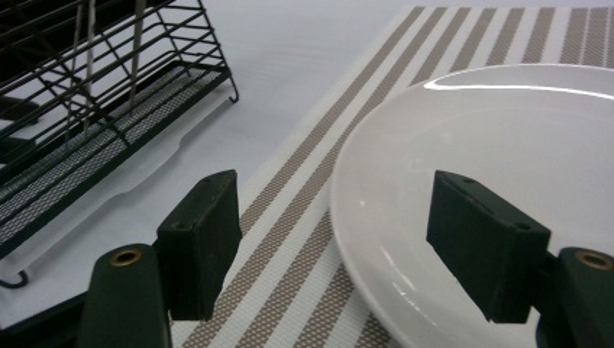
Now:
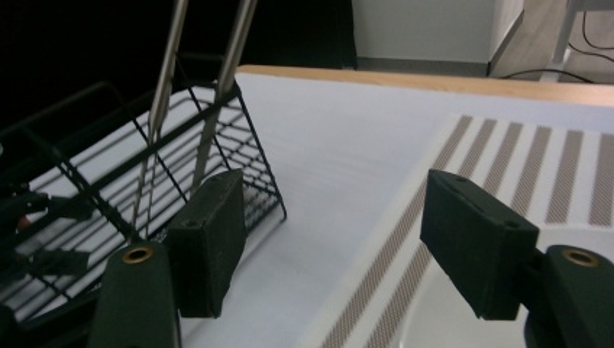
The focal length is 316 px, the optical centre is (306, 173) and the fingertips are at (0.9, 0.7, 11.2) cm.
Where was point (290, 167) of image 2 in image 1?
[245, 61]
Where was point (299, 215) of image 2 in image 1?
[252, 96]
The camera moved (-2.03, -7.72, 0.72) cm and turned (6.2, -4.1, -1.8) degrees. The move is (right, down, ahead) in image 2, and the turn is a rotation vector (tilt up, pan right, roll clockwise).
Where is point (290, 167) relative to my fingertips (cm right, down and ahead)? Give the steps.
Same point in image 1: (245, 61)
Lens distortion: small
Without the rotation = (245, 61) rotated by (-6.2, 4.1, 1.8) degrees = (273, 98)
Shift in y = 98 - 167 = -69 px
Pixels from centre = 98 - 173 = -75 px
Depth = (focal length × move down - pixels from centre × move ahead) / shift = (316 × (-7.72) - (-75) × 0.72) / (-69) = (-2439.52 - (-54)) / (-69) = -2385.52 / (-69) = 34.6 cm
Right of the camera = (x - centre x) × depth / focal length = (290 - 306) × 34.6 / 316 = -1.8 cm
Down from the camera = (y - centre y) × depth / focal length = (167 - 173) × 34.6 / 316 = -0.7 cm
Offset = (right, down, depth) - fingertips = (-1.8, -0.7, 34.6) - (0.9, 0.7, 11.2) = (-2.7, -1.4, 23.4) cm
Between the fingers? no
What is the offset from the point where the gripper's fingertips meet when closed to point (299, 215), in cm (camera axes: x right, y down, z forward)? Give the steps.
Same point in image 1: (252, 96)
Lens distortion: small
Without the rotation = (252, 96) rotated by (-6.2, 4.1, 1.8) degrees = (278, 131)
Shift in y = 131 - 215 = -84 px
Pixels from centre = 131 - 173 = -42 px
Depth = (focal length × move down - pixels from centre × move ahead) / shift = (316 × (-7.72) - (-42) × 0.72) / (-84) = (-2439.52 - (-30.24)) / (-84) = -2409.28 / (-84) = 28.7 cm
Right of the camera = (x - centre x) × depth / focal length = (299 - 306) × 28.7 / 316 = -0.6 cm
Down from the camera = (y - centre y) × depth / focal length = (215 - 173) × 28.7 / 316 = 3.8 cm
Offset = (right, down, depth) - fingertips = (-0.6, 3.8, 28.7) - (0.9, 0.7, 11.2) = (-1.5, 3.1, 17.5) cm
Between the fingers? no
